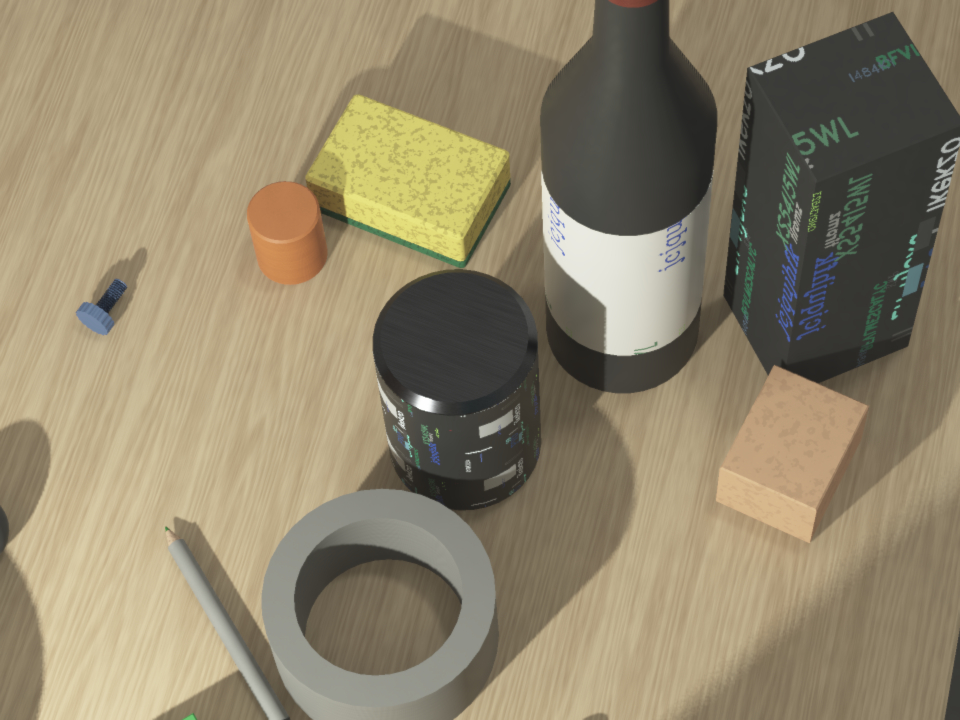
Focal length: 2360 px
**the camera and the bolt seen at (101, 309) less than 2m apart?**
Yes

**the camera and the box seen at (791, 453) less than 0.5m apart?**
No

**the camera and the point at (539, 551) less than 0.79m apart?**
No

